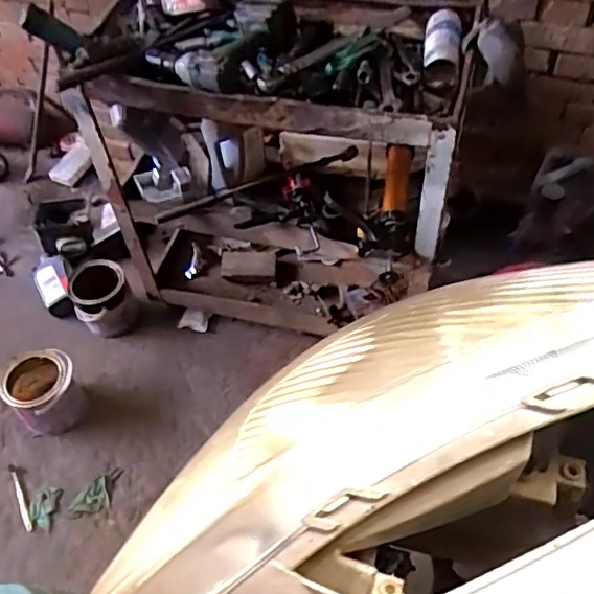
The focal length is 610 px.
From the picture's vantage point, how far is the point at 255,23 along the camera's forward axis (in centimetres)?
109.1

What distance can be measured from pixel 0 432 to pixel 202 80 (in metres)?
1.04

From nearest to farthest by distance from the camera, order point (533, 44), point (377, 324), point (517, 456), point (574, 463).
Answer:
point (517, 456)
point (574, 463)
point (377, 324)
point (533, 44)

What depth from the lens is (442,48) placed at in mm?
1137

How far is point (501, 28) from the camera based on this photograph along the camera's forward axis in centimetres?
106.9

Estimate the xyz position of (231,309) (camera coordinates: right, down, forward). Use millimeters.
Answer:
(-181, 35, 1690)

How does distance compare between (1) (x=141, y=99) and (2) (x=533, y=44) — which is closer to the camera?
(1) (x=141, y=99)

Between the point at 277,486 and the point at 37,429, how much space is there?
1407mm

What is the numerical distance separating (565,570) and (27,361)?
1.50 meters

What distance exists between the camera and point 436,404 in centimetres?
35.6

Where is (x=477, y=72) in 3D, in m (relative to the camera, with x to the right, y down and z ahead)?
(0.306, -0.380, 1.071)

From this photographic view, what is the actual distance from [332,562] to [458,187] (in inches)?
69.02

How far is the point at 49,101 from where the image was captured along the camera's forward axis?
2.06 m

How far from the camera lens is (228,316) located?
169.8 centimetres

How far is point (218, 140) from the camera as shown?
4.434ft

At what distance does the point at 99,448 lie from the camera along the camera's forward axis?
1.54m

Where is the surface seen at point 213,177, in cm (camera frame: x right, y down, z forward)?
(-18.8, -26.8, 139.3)

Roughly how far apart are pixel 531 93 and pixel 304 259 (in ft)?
2.36

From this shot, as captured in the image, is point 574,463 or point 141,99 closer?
point 574,463

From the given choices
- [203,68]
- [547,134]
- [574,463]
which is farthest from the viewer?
[547,134]

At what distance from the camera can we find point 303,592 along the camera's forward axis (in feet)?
1.01

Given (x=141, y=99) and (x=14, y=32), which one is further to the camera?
(x=14, y=32)

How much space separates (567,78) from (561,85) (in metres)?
0.02
